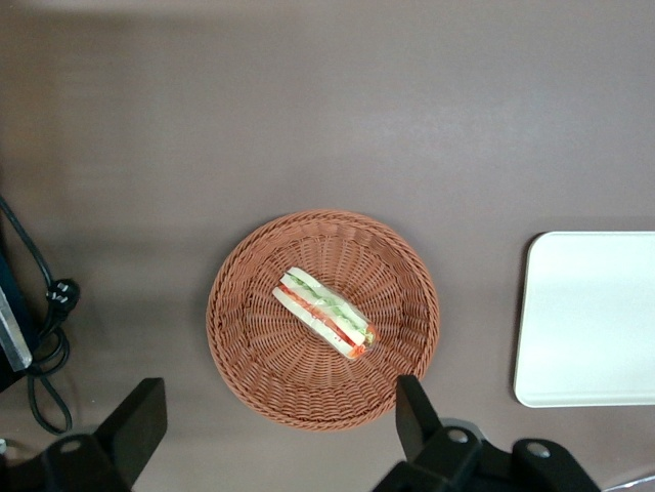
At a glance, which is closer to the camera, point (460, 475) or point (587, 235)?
point (460, 475)

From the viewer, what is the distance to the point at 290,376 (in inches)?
21.79

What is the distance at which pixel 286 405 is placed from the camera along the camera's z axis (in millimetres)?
532

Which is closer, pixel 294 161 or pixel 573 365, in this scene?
pixel 294 161

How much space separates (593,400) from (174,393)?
624 millimetres

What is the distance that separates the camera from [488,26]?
19.60 inches

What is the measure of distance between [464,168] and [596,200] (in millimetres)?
194

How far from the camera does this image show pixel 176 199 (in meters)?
0.516

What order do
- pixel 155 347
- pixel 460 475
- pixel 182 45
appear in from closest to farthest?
pixel 460 475, pixel 182 45, pixel 155 347

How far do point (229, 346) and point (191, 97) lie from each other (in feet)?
1.046

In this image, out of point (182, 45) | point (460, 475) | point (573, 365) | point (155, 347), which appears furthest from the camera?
point (573, 365)

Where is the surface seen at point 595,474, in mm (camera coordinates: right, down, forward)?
(421, 354, 629)

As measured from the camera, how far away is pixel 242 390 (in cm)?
50.8

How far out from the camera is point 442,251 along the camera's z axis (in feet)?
1.798

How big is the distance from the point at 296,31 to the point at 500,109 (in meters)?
0.280

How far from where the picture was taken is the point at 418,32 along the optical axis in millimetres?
495

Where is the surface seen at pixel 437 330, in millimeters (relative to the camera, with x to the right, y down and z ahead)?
(138, 102, 510)

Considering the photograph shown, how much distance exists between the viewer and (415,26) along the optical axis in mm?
493

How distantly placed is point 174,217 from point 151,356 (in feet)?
0.651

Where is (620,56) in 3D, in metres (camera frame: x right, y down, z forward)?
(0.376, -0.252, 0.513)

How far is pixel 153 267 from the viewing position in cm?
53.0

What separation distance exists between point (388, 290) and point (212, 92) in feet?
1.118

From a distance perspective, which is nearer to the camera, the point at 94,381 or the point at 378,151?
the point at 378,151
